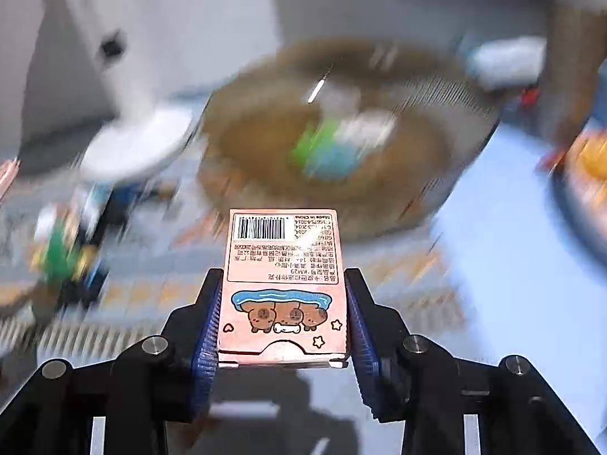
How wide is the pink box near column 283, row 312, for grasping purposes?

3.7 centimetres

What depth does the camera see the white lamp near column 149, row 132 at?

41.7 centimetres

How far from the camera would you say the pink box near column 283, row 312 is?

9.8 centimetres

